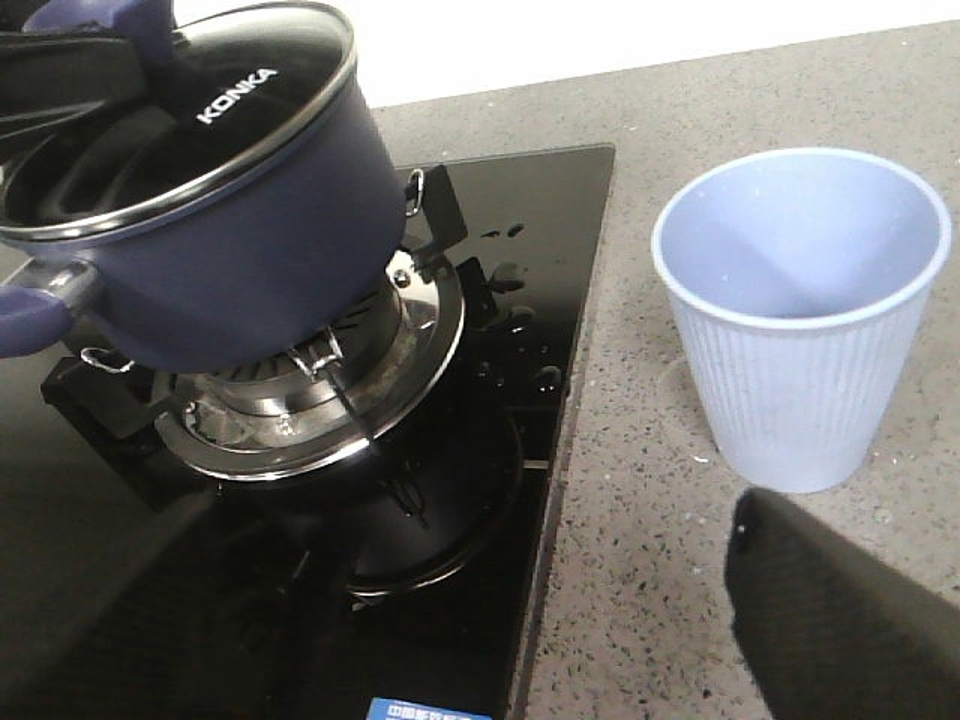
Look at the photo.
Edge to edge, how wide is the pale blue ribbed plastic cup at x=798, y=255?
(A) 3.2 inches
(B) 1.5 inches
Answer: (A)
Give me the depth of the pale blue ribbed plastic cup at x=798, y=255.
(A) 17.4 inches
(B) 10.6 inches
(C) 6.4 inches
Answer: (B)
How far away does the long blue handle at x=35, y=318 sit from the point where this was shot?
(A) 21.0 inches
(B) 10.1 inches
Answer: (B)
